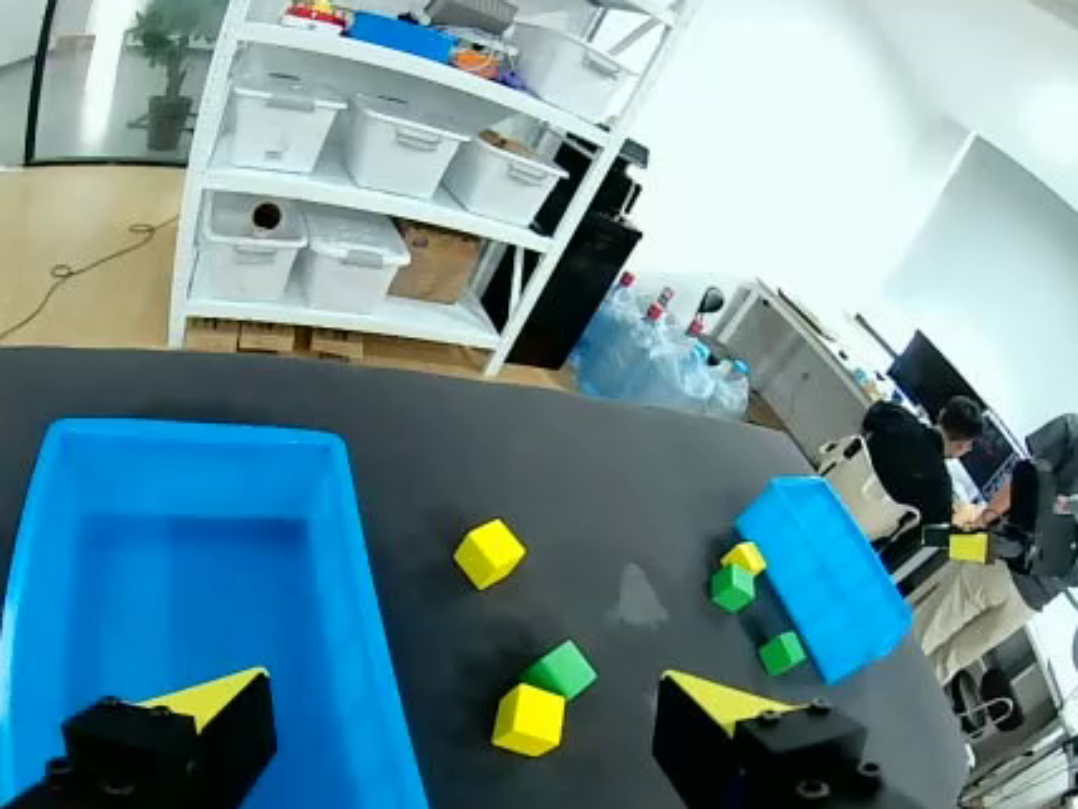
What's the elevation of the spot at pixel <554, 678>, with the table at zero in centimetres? Approx. 2.9 cm
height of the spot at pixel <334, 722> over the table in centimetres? Approx. 0.0 cm
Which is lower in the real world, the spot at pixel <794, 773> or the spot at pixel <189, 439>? The spot at pixel <189, 439>
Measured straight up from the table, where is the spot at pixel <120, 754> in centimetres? Approx. 18.4 cm
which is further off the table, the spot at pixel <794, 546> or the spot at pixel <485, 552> The spot at pixel <794, 546>
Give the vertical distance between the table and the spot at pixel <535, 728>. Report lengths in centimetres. Approx. 2.9 cm
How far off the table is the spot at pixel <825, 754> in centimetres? Approx. 22.7 cm
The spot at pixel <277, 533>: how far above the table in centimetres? Approx. 0.0 cm
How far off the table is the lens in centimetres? Approx. 27.4 cm
